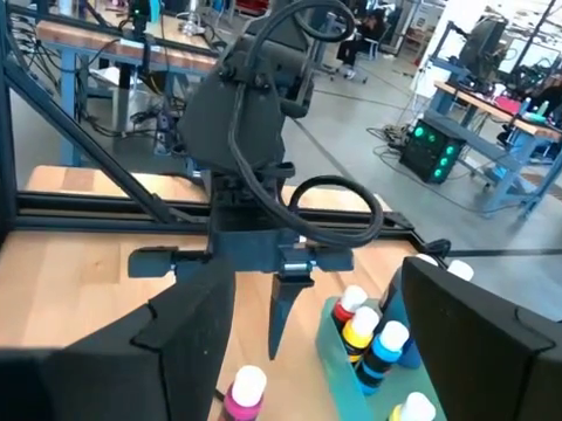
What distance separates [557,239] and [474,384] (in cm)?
401.3

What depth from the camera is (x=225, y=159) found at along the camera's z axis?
238 mm

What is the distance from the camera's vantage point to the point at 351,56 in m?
6.034

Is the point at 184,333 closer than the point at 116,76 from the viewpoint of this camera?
Yes

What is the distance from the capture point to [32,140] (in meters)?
2.087

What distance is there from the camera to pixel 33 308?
441 millimetres

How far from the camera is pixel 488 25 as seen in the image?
3.667 meters

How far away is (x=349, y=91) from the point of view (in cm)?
566.4

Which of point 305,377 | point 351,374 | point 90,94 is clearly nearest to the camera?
point 351,374

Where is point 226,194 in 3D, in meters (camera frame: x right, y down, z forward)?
(-0.042, -0.013, 0.299)

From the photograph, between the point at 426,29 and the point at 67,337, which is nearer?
the point at 67,337

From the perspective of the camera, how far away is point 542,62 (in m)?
3.503

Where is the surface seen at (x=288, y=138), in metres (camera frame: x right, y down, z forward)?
(0.074, -0.670, 3.531)

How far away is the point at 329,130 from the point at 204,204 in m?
3.602

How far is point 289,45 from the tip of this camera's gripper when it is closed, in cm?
26.3

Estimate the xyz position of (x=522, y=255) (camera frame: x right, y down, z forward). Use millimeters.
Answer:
(1836, 341, 2837)

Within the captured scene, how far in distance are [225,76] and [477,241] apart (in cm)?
299.7

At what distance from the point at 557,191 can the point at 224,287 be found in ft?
18.150

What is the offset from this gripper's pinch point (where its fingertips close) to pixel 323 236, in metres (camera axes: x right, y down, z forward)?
(0.012, -0.003, 0.107)

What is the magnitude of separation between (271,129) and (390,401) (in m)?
0.389

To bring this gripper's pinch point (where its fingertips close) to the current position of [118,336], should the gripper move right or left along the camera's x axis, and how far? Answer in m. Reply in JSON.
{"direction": "left", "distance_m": 0.039}

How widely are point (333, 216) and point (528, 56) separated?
4.069 m

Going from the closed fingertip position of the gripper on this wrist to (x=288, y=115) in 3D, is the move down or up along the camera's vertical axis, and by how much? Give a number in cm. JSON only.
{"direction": "up", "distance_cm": 9.5}

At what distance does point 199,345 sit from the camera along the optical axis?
0.248 ft

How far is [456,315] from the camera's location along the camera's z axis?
78mm

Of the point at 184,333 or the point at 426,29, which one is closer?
the point at 184,333

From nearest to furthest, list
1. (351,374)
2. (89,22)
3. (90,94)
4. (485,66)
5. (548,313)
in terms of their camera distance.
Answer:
(351,374)
(89,22)
(548,313)
(90,94)
(485,66)
